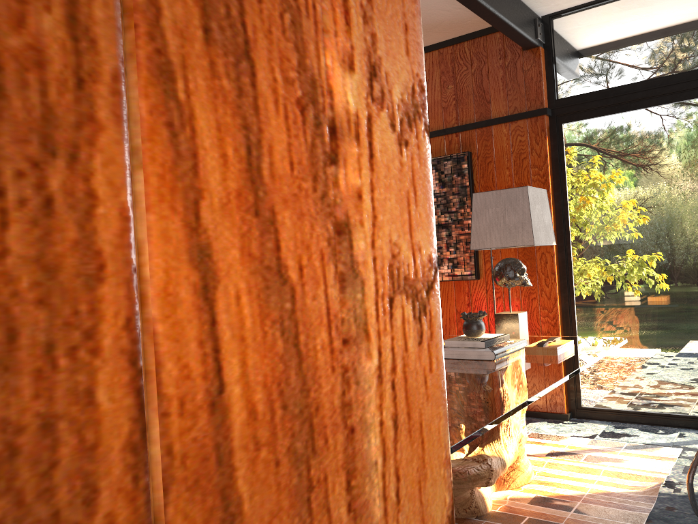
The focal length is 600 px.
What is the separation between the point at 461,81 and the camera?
416 centimetres

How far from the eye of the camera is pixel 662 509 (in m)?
2.42

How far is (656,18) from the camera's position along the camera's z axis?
3513 millimetres

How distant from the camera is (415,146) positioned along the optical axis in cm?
25

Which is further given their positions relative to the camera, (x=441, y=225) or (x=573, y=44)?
(x=441, y=225)

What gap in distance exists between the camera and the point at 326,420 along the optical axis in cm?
20

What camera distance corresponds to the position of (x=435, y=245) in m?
0.26

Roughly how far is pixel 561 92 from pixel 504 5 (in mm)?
768

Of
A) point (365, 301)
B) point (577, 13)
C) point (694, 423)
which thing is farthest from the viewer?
point (577, 13)

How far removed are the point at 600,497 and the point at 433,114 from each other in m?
2.71

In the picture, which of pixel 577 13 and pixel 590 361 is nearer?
pixel 590 361

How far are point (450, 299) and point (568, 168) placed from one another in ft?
3.84

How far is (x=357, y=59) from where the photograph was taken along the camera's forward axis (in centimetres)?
22

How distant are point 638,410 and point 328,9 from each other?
13.0ft

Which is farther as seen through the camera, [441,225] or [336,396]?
[441,225]

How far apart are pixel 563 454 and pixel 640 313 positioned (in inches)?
40.7

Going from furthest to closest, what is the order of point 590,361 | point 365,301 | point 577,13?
point 577,13 → point 590,361 → point 365,301

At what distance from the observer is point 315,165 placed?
7.9 inches

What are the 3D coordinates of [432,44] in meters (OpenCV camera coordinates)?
(0.59, -1.53, 4.25)

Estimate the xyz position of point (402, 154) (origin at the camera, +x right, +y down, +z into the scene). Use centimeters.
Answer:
(2, -4, 25)

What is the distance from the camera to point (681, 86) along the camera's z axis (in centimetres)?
343

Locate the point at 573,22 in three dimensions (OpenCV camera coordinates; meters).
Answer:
(1.41, -1.50, 3.79)

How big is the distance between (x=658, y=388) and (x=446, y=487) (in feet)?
12.5
